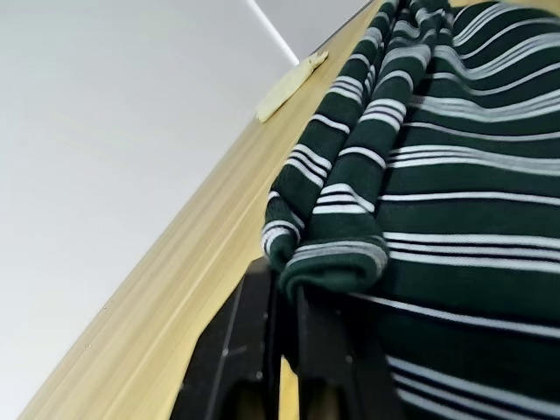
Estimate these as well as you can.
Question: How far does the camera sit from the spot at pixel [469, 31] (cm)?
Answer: 14.6 cm

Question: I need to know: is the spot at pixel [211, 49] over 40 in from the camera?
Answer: no

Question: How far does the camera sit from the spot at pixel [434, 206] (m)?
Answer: 0.085 m

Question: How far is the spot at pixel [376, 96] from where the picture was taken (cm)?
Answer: 11.7 cm

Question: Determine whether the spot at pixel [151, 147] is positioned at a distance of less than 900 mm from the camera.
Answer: yes

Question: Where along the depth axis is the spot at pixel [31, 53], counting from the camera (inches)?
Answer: 17.9 in

